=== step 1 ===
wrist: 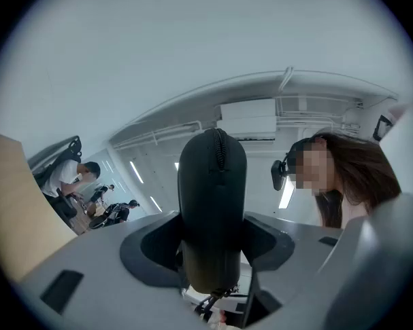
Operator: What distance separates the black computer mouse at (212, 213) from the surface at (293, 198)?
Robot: 3.34 meters
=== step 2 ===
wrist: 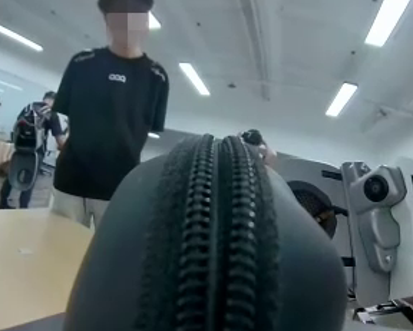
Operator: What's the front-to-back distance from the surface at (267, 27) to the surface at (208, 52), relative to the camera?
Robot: 0.88 meters
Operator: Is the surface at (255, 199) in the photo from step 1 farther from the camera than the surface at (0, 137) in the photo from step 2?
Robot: No
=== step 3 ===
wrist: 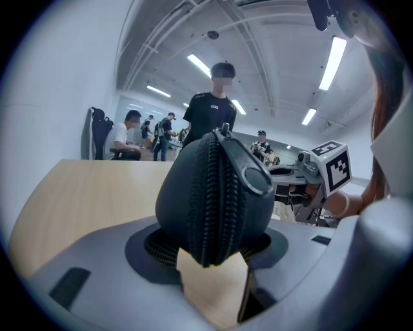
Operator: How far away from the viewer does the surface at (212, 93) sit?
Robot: 0.85 meters
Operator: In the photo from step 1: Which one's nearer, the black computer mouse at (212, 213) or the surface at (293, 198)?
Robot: The black computer mouse at (212, 213)
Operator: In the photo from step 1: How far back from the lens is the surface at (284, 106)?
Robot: 1.34 meters
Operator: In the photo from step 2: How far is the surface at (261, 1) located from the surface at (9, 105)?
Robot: 5.14 meters
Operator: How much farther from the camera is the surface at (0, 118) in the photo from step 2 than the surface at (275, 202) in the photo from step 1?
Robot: 0.94 meters
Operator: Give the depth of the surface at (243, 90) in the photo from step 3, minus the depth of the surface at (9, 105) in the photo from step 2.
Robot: -0.80 meters
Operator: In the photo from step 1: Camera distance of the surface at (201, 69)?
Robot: 0.51 meters
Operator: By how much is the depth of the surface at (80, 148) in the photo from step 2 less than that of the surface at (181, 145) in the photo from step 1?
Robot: 2.17 meters
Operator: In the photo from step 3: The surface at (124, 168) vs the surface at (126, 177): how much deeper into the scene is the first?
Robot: 0.09 meters
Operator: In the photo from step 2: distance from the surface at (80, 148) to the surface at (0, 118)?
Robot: 4.80 meters
